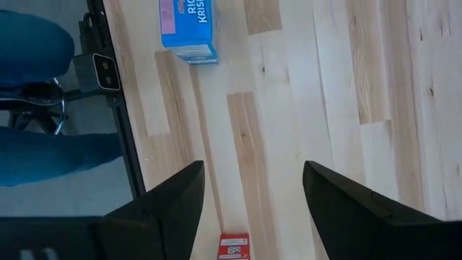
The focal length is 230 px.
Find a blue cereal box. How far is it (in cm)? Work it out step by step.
Location: (186, 22)
Edge pixels: (162, 33), (212, 29)
Span in the image = sqrt((212 - 162)^2 + (33 - 29)^2) = 50 px
Actual span: about 4.4 cm
Distance = focal length * actual span / span in the image = 230 * 4.4 / 50 = 20.2 cm
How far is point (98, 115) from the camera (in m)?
1.051
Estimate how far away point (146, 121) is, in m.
0.332
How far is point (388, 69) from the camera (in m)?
0.315
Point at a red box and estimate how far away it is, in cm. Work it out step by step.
Location: (234, 243)
Edge pixels: (219, 247), (249, 247)
Span in the image = 249 - 219 = 30 px
Actual span: about 4.1 cm
Distance = focal length * actual span / span in the image = 230 * 4.1 / 30 = 31.4 cm
